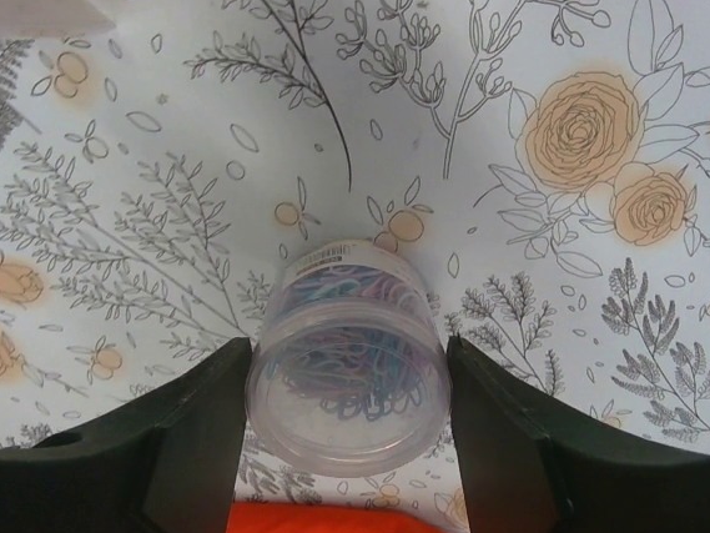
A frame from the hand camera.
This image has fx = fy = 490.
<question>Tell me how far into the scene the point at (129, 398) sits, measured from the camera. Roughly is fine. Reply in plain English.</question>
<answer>21 cm or so.</answer>
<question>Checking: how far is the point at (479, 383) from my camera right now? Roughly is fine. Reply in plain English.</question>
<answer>It's roughly 10 cm from the lens.</answer>
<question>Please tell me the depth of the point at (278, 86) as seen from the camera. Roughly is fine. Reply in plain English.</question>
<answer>15 cm, roughly.</answer>
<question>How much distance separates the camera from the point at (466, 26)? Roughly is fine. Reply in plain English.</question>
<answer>That's 15 cm.</answer>
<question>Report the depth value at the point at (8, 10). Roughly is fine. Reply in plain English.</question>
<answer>Roughly 11 cm from the viewpoint.</answer>
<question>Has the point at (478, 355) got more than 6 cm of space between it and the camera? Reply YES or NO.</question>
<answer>YES</answer>
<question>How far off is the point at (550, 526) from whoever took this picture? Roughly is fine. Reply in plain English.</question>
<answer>That's 6 cm.</answer>
